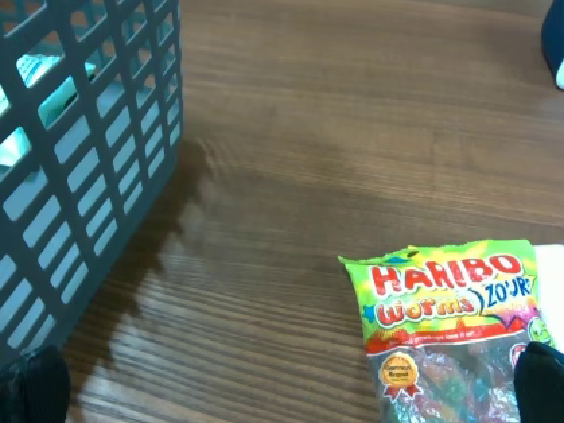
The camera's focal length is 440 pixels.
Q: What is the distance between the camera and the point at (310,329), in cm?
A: 31.4
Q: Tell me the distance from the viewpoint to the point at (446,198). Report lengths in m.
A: 0.392
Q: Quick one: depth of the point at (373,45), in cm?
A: 54.5
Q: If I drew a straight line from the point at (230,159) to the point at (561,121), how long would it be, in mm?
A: 359
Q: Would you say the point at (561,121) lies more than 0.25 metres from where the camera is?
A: Yes.
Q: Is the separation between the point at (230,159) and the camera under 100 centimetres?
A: Yes.
